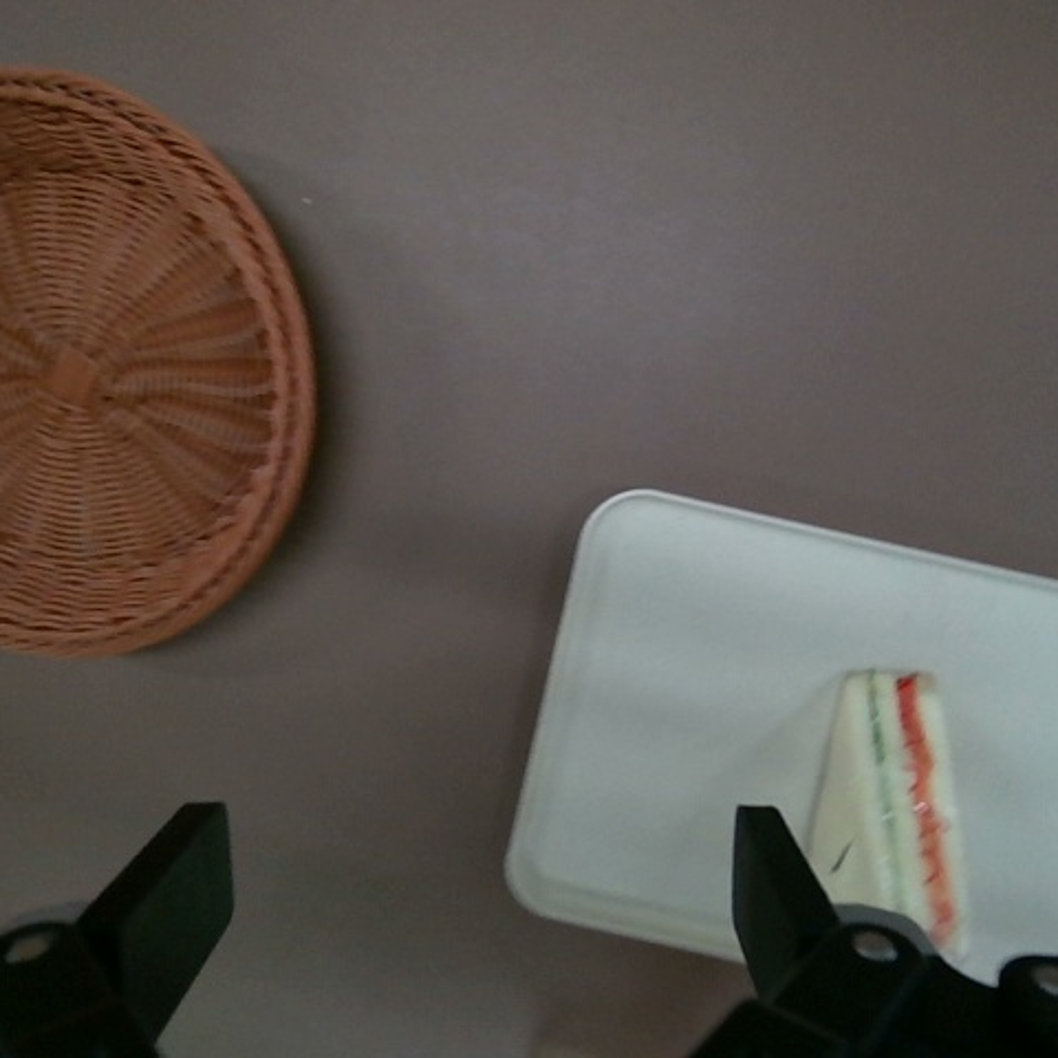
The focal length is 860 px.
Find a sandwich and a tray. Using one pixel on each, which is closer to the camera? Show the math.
Sandwich: at (898, 801), depth ≈ 44.4 cm
Tray: at (679, 664), depth ≈ 48.8 cm
Comparison: 44.4 < 48.8
Closer: sandwich
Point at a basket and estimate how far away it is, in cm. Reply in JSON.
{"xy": [51, 364], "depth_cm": 47.1}
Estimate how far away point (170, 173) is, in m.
0.416
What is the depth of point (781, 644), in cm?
48.2
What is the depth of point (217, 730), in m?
0.517
